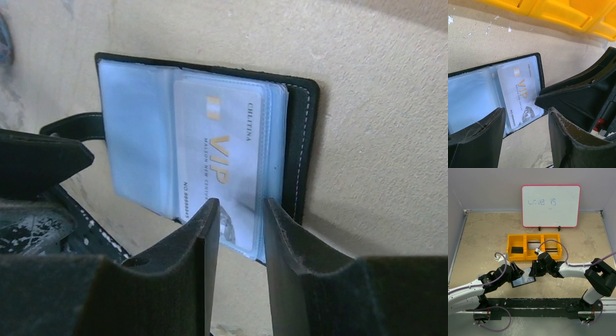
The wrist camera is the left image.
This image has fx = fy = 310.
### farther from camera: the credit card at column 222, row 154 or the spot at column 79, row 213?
the spot at column 79, row 213

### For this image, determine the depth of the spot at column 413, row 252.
approx. 121 mm

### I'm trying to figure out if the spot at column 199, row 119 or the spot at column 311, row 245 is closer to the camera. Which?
the spot at column 311, row 245

